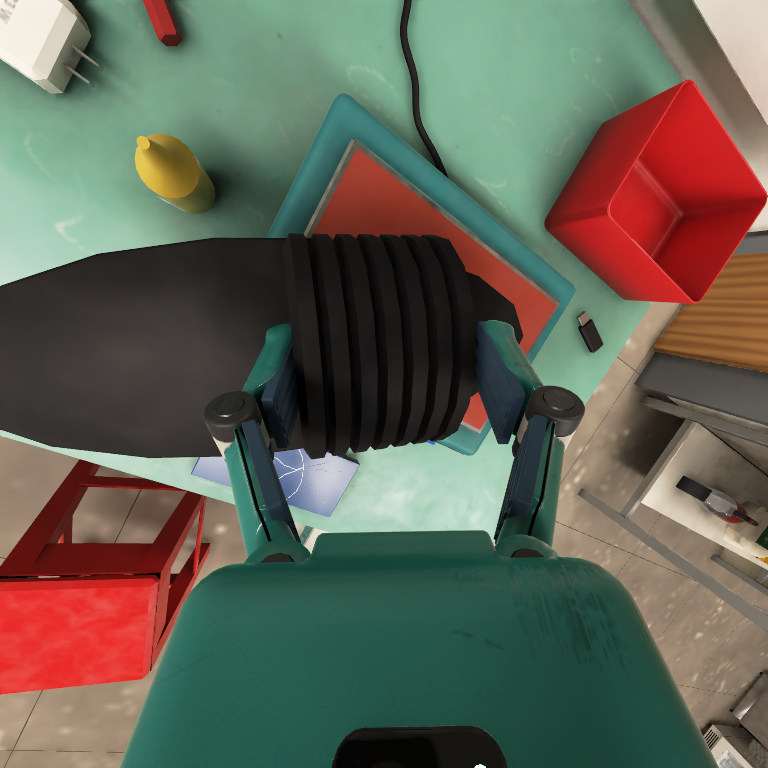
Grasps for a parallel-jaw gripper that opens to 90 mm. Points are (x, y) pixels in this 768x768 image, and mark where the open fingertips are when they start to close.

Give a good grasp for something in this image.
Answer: [[141, 187], [187, 139]]

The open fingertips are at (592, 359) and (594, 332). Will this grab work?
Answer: No

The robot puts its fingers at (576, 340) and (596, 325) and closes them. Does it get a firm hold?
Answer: No

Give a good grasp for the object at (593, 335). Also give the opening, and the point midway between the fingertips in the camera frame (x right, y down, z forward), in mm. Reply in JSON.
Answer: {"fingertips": [[571, 311], [600, 351]], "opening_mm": 74, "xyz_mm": [245, -63, 411]}

